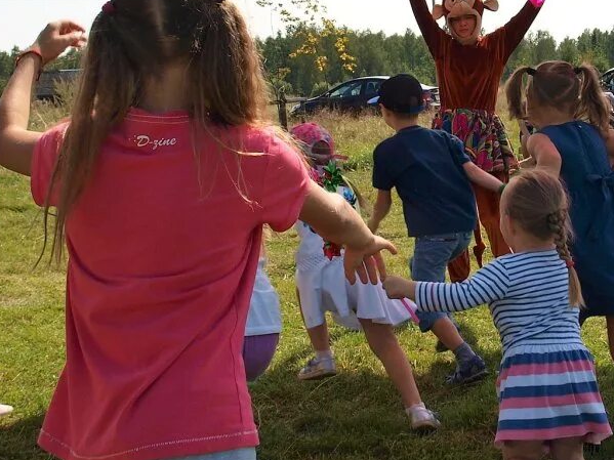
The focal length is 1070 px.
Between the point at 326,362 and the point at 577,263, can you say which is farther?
the point at 326,362

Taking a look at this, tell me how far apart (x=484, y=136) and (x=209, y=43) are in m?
3.93

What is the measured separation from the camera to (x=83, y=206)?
7.77 feet

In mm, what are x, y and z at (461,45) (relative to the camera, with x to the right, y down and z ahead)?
(892, -1067, 6096)

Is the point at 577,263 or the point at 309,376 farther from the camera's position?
the point at 309,376

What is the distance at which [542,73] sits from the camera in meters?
4.19

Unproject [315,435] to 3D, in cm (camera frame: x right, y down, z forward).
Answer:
(5, 92, 497)

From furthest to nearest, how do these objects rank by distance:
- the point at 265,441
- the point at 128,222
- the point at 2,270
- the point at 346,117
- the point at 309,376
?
1. the point at 346,117
2. the point at 2,270
3. the point at 309,376
4. the point at 265,441
5. the point at 128,222

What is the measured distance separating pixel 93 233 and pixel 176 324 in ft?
0.86

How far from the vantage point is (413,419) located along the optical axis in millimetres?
4875

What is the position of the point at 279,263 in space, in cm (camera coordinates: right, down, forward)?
(-23, 30, 989)

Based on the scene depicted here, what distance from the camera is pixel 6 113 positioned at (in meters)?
2.68

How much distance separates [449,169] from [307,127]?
0.77 meters

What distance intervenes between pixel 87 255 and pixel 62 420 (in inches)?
15.6

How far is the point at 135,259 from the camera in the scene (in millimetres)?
2330

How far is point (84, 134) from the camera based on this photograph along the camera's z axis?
2326 mm

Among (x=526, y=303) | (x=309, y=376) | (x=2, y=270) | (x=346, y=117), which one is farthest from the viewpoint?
(x=346, y=117)

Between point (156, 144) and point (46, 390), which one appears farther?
point (46, 390)

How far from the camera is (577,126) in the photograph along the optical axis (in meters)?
4.23

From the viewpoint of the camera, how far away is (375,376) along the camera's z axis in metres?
5.78

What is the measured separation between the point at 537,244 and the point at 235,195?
1568 mm

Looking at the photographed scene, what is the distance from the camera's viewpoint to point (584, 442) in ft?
12.6

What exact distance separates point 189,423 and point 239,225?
42 centimetres
